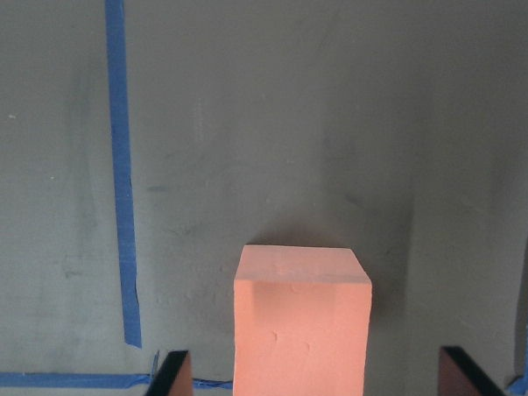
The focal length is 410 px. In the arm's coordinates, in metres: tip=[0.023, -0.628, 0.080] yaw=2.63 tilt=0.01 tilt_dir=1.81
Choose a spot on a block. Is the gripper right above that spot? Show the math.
Block: at (301, 337)
Where the gripper would land: (309, 336)
Error right in the picture: about -0.003 m
Error up in the picture: about -0.001 m
Picture right, in the arm's axes = (cos(yaw), sin(yaw)) = (cos(2.63), sin(2.63)) = (-0.872, 0.490)
Picture up, in the arm's axes = (-sin(yaw), cos(yaw)) = (-0.490, -0.872)
Move = error right * picture right + error up * picture up = -0.003 * (-0.872, 0.490) + (-0.001) * (-0.490, -0.872) = (0.003, -0.001) m
New position = tip + move = (0.023, -0.628) + (0.003, -0.001) = (0.026, -0.629) m
Length of the move = sqrt(0.003^2 + (-0.001)^2) = 0.003 m
Lined up (within 0.02 m)? 0.003 < 0.02, so yes
